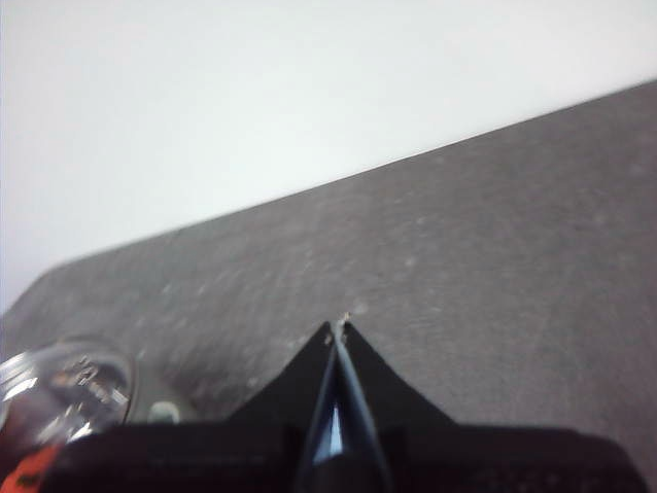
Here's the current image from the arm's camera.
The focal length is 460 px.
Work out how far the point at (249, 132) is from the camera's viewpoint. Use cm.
78.6 cm
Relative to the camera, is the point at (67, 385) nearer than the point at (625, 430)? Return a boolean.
false
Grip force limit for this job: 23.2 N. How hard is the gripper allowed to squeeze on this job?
Up to 23.2 N
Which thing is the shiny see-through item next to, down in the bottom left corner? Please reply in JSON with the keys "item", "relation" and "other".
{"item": "shiny see-through item", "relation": "next to", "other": "orange-red object"}
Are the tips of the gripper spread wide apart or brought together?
The gripper's tips are brought together.
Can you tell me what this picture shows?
A black gripper points out over a speckled dark grey surface with a plain white area beyond it, and a clear, shiny object and a bit of orange-red are partly in view at the lower left.
